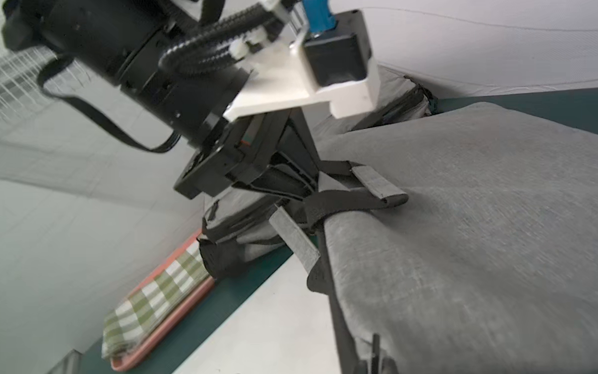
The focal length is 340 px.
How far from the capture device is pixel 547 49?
1.290 ft

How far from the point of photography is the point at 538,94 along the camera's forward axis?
0.435m

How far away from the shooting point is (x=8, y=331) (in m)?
0.673

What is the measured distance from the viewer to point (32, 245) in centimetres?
66.6

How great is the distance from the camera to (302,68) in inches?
7.07

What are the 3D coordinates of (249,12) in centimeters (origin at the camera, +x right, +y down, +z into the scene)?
(-2.3, -8.1, 17.6)

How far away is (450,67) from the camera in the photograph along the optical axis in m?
0.536

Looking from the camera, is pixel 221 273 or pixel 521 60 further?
pixel 221 273

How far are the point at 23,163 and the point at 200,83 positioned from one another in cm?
58.0

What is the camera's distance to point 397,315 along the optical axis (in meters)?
0.129

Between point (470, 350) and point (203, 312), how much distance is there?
48.4 cm

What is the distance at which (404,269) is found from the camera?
15.5 centimetres

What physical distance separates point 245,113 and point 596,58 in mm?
438

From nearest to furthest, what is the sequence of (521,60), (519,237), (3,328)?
(519,237) → (521,60) → (3,328)

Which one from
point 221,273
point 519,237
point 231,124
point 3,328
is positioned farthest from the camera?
point 3,328

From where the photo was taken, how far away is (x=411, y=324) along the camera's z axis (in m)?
0.124

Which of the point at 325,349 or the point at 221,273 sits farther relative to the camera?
the point at 221,273

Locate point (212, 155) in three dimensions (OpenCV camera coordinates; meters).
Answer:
(-0.046, -0.017, 0.205)

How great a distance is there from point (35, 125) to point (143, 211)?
202 millimetres

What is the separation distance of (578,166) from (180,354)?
1.646ft

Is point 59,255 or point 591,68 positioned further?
point 59,255

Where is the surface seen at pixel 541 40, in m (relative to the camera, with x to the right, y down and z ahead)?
(0.322, -0.182, 0.393)

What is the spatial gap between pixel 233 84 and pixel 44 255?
0.629 meters
